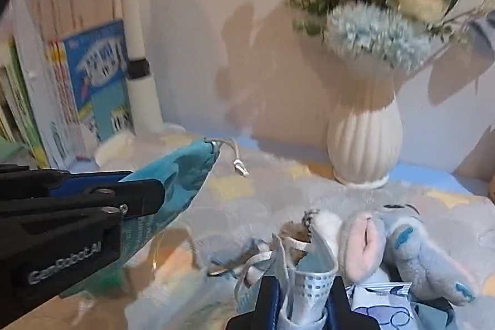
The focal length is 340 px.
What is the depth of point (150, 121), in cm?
50.6
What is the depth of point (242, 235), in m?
0.346
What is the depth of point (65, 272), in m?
0.071
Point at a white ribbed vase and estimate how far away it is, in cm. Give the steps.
Location: (365, 122)
Opposite edges: (330, 118), (402, 127)
Apparent size = sqrt((402 - 330)**2 + (127 - 118)**2) = 73 px
Actual size ~ 8.5 cm
Distance = focal length * actual size / apparent size = 340 * 8.5 / 73 = 39.6 cm
